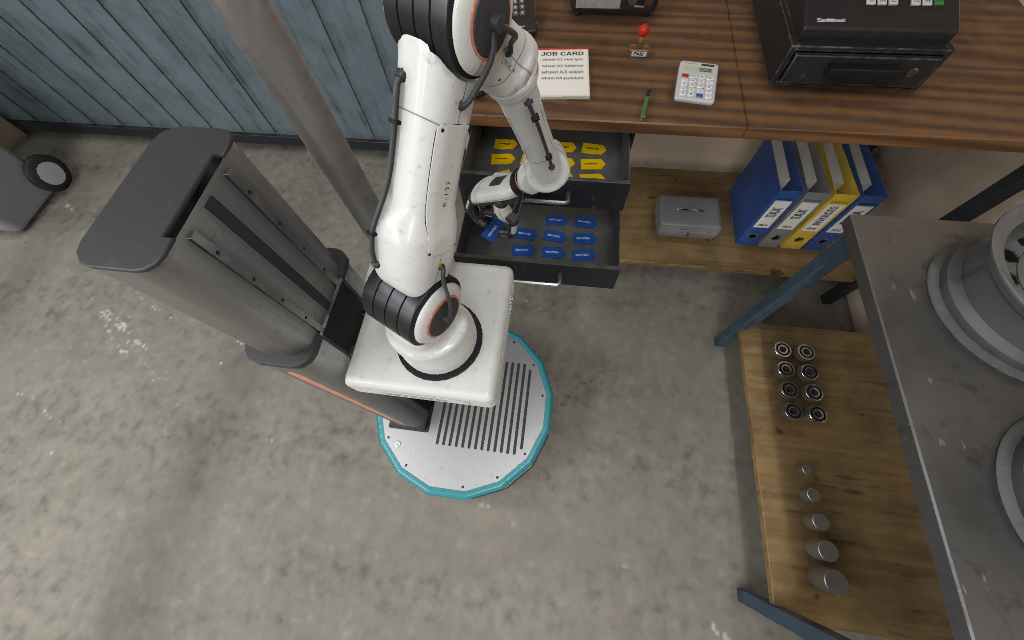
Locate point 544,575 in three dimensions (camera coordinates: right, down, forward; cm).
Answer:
(11.5, 90.4, 131.2)

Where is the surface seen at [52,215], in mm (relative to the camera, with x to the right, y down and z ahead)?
(-2622, -596, 2115)

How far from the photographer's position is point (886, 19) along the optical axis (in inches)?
33.99

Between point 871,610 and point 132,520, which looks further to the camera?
point 132,520

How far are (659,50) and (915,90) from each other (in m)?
0.654

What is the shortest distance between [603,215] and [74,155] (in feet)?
10.815

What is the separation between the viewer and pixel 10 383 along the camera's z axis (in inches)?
67.28

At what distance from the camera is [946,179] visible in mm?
1296

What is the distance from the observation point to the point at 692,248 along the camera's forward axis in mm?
1590

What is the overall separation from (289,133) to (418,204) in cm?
229.7

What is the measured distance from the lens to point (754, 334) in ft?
4.668

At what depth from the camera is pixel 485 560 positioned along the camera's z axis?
1.339 m

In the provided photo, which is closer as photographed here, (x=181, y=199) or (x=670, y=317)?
(x=181, y=199)

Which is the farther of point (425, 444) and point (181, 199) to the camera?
point (425, 444)

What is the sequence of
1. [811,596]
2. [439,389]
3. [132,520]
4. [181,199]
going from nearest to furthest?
[181,199] → [439,389] → [811,596] → [132,520]

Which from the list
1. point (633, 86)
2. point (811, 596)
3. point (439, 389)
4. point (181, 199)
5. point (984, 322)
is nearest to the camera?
point (181, 199)

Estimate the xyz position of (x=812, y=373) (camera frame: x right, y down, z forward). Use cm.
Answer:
(108.1, 19.3, 133.4)

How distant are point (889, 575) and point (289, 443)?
2.107 meters

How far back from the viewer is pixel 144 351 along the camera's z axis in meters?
1.742

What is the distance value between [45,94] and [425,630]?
3452 mm

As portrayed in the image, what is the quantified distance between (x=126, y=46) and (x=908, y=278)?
124.49 inches

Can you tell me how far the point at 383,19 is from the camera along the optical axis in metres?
1.533

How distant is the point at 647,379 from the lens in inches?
61.97
